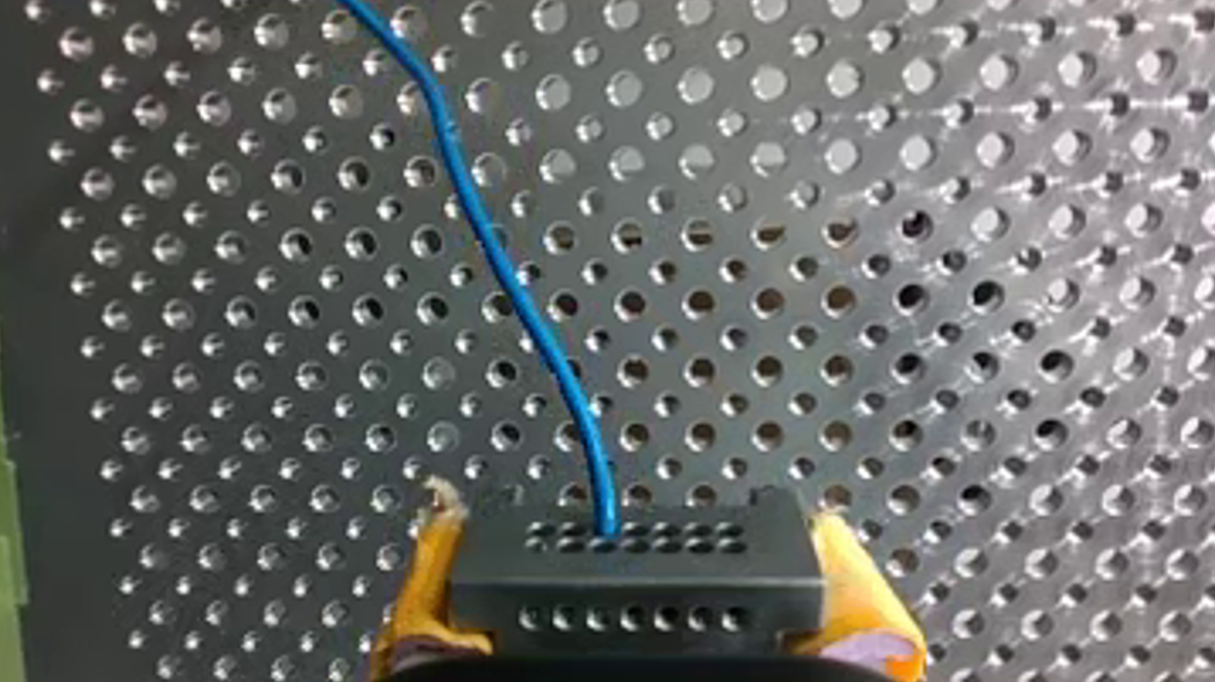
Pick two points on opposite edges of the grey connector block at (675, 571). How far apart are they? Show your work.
Real span ≈ 3.9 cm
Edges: (453, 571), (819, 571)
Span in pixels = 819 - 453 = 366 px
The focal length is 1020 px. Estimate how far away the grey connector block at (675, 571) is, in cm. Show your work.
Depth = focal length * real span / span in pixels = 1020 * 3.9 / 366 = 10.9 cm
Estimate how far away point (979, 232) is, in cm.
28.6
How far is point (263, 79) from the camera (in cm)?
29.4
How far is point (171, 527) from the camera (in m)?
0.334
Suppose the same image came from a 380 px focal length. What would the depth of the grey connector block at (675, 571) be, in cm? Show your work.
Depth = focal length * real span / span in pixels = 380 * 3.9 / 366 = 4.0 cm
